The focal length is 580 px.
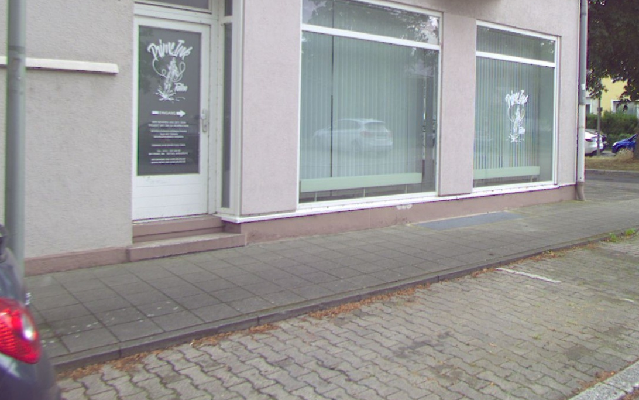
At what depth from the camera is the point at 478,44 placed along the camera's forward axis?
30.6 ft

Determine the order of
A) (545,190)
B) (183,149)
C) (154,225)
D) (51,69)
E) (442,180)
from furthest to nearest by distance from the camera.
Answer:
(545,190), (442,180), (183,149), (154,225), (51,69)

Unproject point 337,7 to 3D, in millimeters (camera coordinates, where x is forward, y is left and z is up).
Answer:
(7489, -230, 2444)

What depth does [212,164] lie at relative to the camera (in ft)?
21.9

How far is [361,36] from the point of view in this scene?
7361 mm

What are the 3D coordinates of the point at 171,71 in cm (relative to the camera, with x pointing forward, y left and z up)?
(630, 161, 134)

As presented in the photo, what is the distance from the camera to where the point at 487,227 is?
7.89m

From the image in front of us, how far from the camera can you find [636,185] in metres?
14.3

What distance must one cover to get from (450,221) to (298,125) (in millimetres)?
2838

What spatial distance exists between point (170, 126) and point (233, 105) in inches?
28.3

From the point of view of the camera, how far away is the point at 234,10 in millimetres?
6320

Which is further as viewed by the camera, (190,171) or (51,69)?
(190,171)

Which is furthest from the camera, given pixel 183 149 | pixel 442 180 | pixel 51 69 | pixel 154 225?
pixel 442 180

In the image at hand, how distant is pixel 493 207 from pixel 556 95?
2688mm

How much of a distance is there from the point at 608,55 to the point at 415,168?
17.0 metres

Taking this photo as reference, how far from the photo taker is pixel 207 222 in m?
6.55

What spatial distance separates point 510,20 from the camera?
920cm

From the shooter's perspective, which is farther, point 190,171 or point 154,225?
point 190,171

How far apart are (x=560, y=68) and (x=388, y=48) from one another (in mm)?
4076

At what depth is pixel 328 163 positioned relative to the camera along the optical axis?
7.69 metres

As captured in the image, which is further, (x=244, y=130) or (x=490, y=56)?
(x=490, y=56)

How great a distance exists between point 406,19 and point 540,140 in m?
4.04

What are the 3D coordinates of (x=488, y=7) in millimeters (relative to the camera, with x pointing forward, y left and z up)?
(8818, -2676, 2906)
